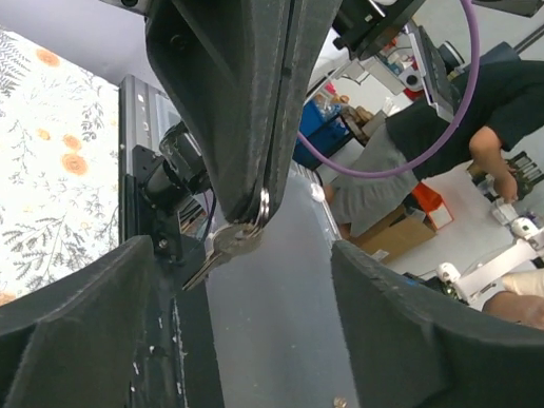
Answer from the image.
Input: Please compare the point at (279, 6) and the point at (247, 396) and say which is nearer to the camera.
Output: The point at (279, 6).
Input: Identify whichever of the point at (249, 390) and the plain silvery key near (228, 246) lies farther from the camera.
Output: The point at (249, 390).
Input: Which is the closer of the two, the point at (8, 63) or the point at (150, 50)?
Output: The point at (150, 50).
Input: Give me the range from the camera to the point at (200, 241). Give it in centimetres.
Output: 62.0 centimeters.
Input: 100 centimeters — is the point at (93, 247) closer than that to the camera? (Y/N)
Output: Y.
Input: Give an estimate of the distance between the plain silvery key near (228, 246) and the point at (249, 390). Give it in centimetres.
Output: 46.0 centimeters.
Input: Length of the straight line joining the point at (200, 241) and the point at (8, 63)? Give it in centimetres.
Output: 37.1 centimeters.
